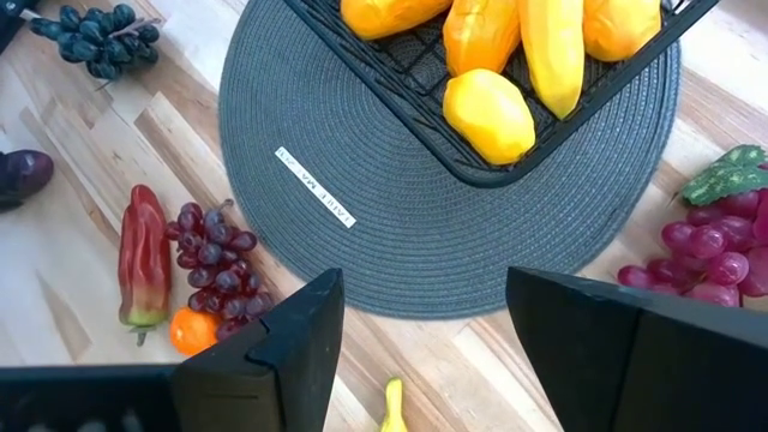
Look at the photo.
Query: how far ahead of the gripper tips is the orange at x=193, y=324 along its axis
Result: Around 174 mm forward.
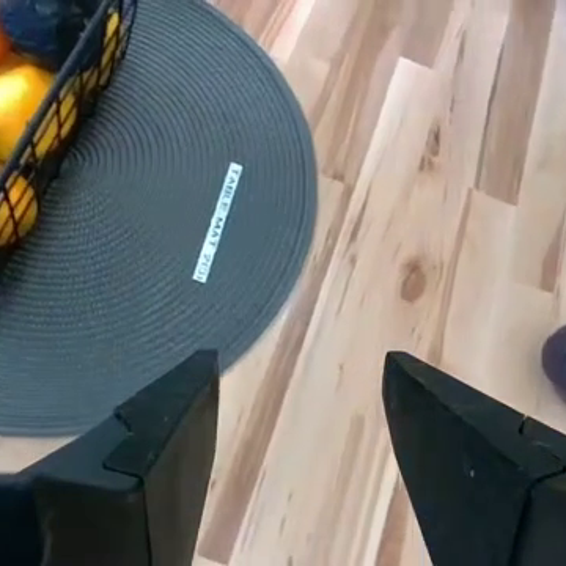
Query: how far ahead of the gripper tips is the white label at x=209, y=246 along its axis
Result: Around 250 mm forward.
